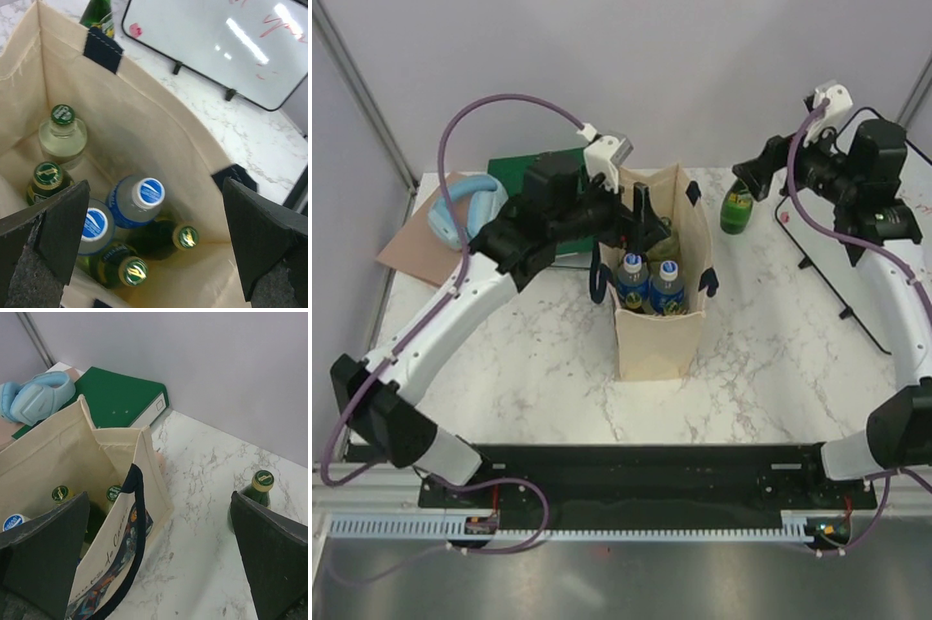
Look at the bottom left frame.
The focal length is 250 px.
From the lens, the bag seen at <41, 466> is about 37 cm away.
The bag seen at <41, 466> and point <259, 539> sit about 34 cm from each other.
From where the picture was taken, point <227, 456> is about 58 cm away.
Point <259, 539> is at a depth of 11 cm.
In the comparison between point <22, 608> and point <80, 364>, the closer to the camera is point <22, 608>.
